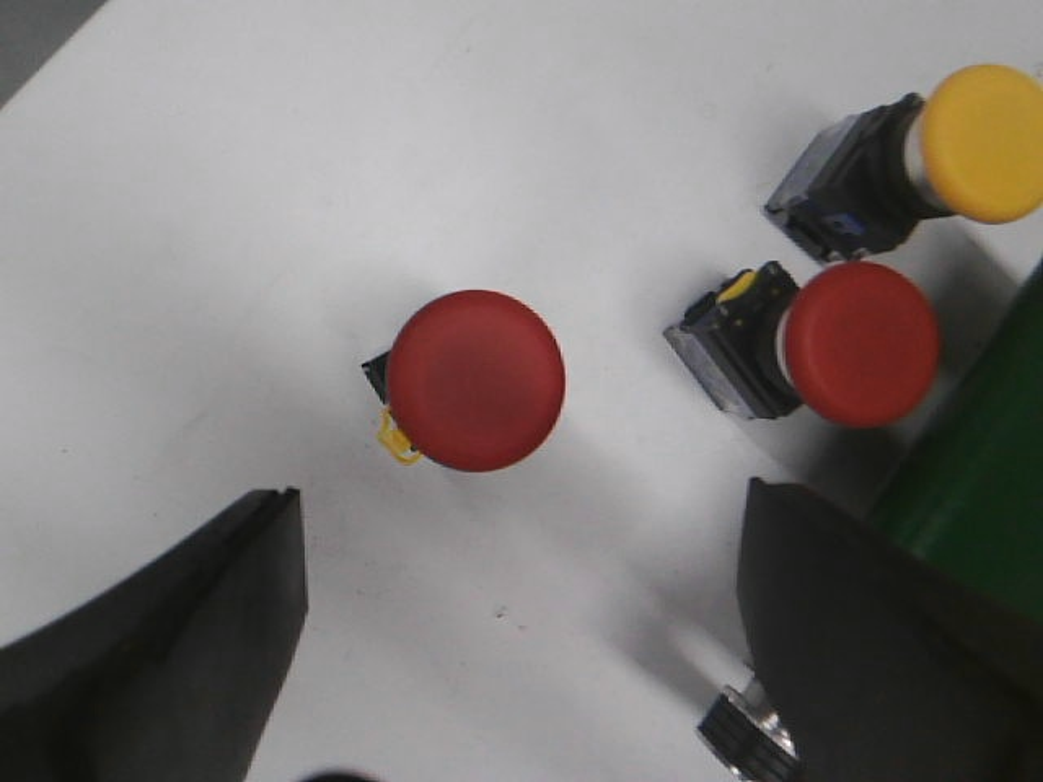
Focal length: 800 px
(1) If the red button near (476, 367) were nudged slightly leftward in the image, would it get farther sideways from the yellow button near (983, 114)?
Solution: Yes
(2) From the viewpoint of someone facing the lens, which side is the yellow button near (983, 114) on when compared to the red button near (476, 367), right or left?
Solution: Left
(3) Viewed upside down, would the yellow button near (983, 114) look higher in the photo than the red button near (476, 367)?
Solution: No
